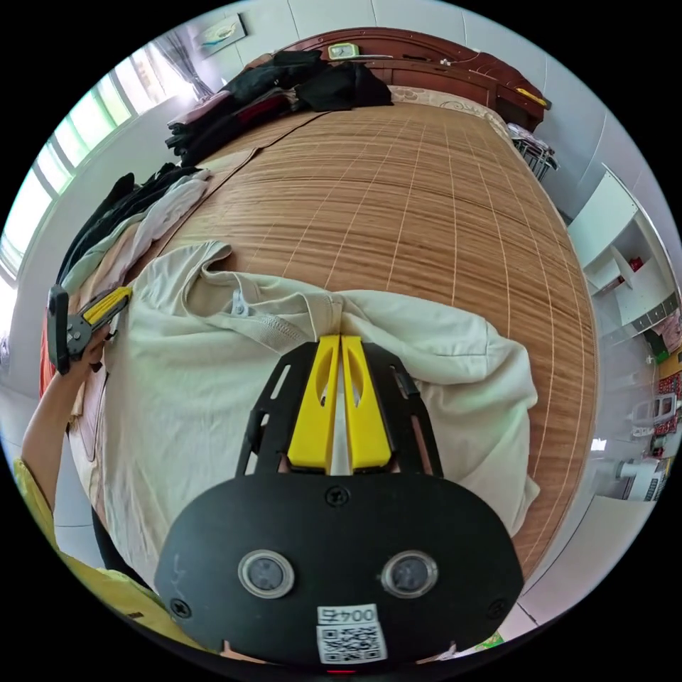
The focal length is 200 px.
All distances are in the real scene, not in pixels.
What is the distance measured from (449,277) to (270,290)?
0.177 meters

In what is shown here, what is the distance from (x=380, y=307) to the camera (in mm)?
157

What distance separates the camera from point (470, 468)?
12.1cm

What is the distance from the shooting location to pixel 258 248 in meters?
0.218

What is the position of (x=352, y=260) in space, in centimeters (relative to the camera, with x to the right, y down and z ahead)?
(1.1, -8.8, 19.5)

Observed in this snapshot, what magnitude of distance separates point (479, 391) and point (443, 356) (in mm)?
43

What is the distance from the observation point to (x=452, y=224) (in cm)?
19.8

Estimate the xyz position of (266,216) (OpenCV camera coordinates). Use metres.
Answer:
(-0.107, -0.184, 0.237)

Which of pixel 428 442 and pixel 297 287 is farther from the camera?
pixel 297 287

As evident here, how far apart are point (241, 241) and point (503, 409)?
348 mm

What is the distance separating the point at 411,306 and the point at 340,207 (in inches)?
6.79

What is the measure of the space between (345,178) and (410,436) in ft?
1.128

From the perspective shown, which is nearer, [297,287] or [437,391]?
[437,391]

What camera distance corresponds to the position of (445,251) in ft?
0.613

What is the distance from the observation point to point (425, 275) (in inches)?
7.08

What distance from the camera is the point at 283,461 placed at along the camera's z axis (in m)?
0.059

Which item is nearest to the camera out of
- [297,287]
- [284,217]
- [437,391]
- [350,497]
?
[350,497]

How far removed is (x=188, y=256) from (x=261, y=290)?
0.173m

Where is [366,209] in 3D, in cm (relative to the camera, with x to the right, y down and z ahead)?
(3.0, -17.1, 21.7)

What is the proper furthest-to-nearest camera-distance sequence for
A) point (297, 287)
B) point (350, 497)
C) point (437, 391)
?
point (297, 287) > point (437, 391) > point (350, 497)

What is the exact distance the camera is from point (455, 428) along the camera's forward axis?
132 millimetres

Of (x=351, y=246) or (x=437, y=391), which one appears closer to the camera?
(x=437, y=391)

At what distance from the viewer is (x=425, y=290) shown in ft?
0.574
